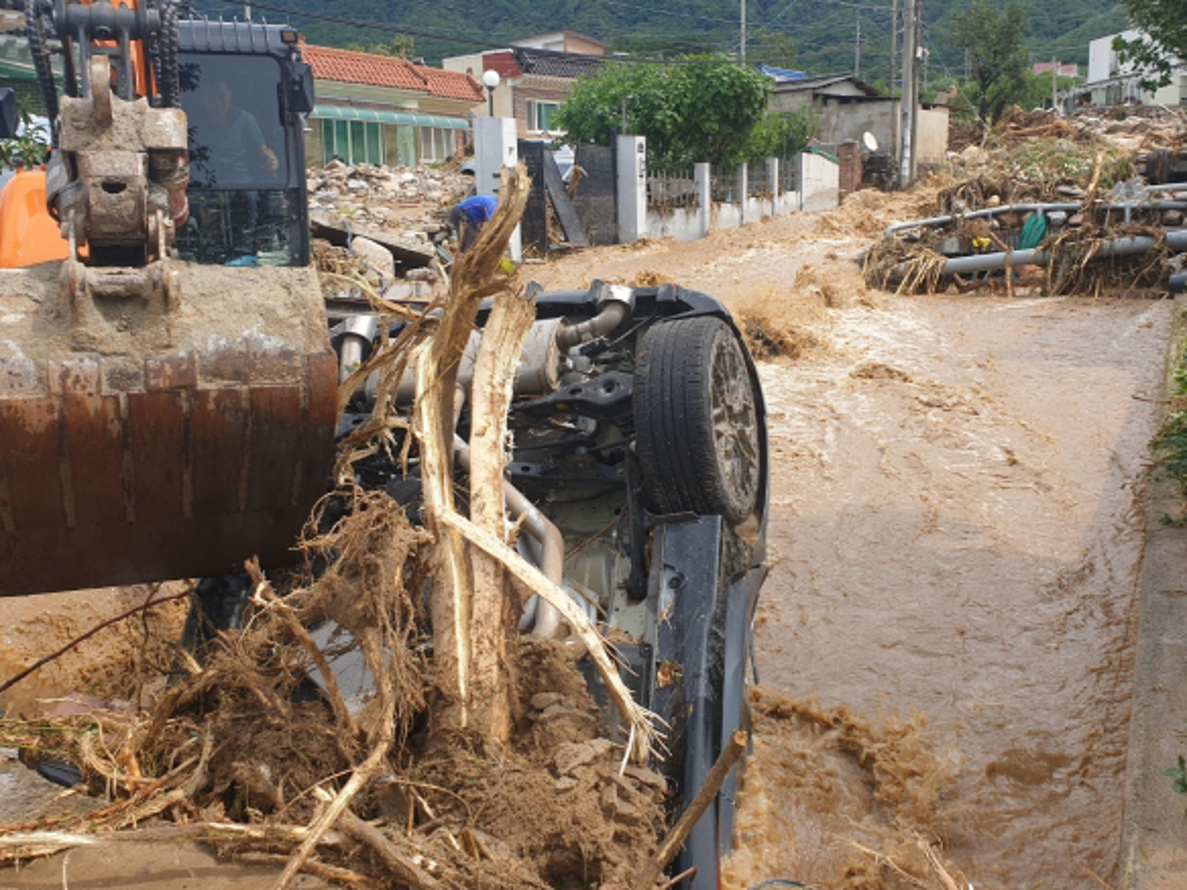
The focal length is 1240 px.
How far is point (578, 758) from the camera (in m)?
2.77
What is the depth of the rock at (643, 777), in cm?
284.5
